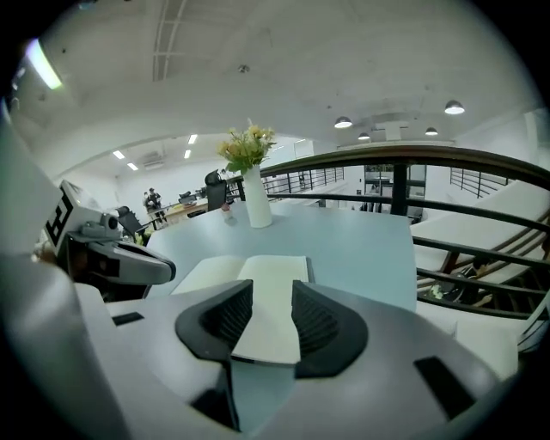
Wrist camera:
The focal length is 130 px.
Input: which is deeper the spot at (368, 191) or the spot at (327, 243)
Output: The spot at (368, 191) is the more distant one.
Input: Compute the depth of the spot at (275, 152) in camera coordinates. (Unit: m)
Output: The depth is 5.555 m.
Input: How far is the spot at (327, 243) located from the spot at (165, 147) (m)?
Output: approx 5.765 m
